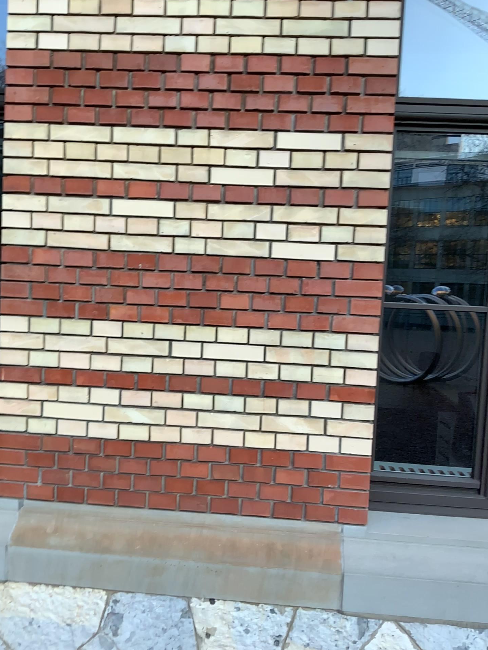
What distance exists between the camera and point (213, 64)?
6.91ft

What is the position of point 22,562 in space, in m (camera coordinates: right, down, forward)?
(-0.90, 0.96, 2.21)

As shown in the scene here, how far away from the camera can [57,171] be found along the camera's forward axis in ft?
7.14

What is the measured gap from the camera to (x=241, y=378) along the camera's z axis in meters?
2.19

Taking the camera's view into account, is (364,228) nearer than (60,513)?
Yes

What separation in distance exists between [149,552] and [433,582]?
1.11 meters

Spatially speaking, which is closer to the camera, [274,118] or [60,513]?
[274,118]

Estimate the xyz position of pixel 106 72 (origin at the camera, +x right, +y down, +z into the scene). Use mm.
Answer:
(-546, -1003, 2140)

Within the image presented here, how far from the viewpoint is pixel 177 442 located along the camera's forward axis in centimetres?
222

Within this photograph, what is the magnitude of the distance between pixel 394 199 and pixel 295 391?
2.80 feet

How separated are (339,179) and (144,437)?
1293mm

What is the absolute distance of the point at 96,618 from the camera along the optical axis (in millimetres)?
2195

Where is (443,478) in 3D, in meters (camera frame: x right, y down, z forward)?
(0.90, 0.69, 2.47)

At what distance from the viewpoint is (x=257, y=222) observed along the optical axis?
84.4 inches

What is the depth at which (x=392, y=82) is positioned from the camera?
6.83 ft

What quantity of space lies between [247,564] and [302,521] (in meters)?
0.28

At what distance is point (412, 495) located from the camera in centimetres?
240

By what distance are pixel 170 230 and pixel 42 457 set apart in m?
1.08

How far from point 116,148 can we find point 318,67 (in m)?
0.85

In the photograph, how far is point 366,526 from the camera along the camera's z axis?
7.33 ft
